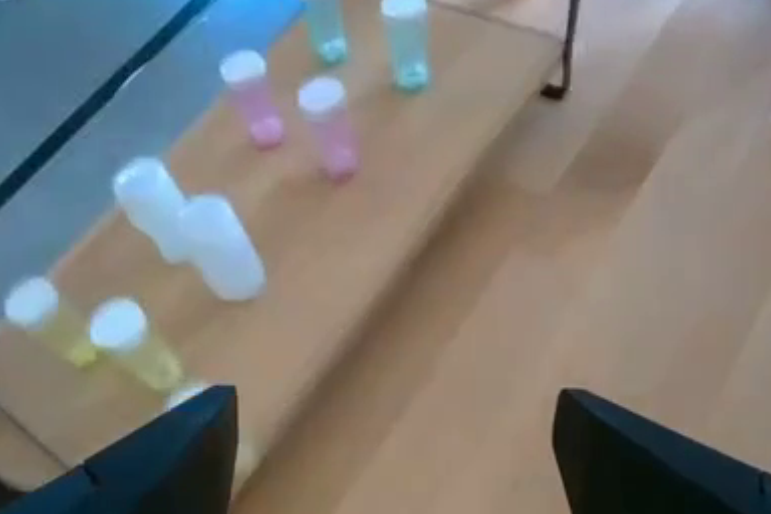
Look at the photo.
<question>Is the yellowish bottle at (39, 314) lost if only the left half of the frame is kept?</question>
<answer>No</answer>
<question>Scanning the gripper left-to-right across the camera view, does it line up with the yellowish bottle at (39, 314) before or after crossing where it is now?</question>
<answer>Before</answer>
